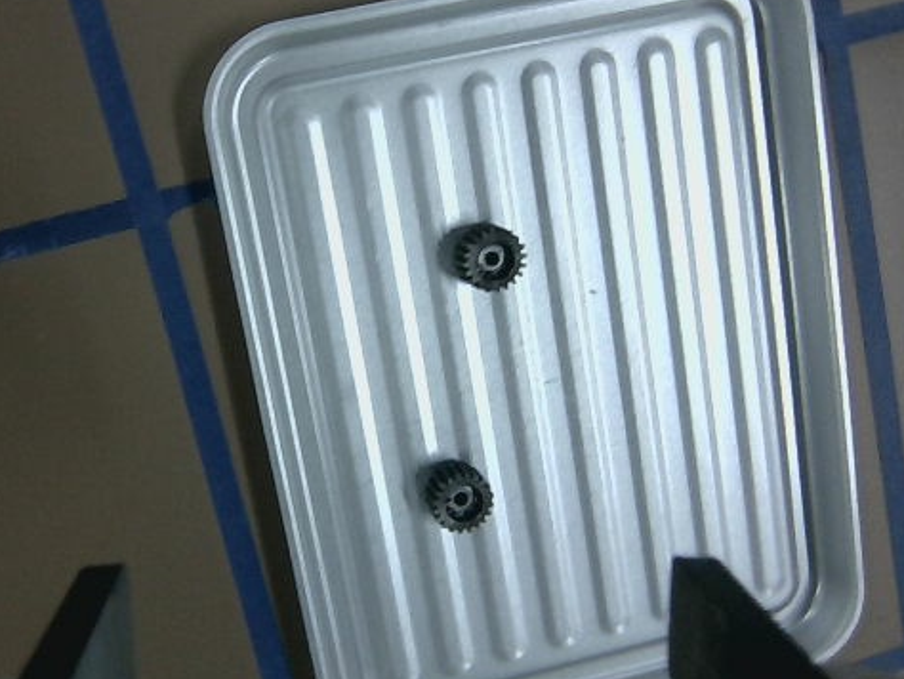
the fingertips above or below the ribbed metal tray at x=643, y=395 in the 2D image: below
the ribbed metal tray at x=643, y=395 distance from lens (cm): 31.0
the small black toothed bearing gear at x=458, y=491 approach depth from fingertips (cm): 13.5
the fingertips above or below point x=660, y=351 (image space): below
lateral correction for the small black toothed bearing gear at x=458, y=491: right
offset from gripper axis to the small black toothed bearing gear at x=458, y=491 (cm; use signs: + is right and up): [3.1, -3.2]
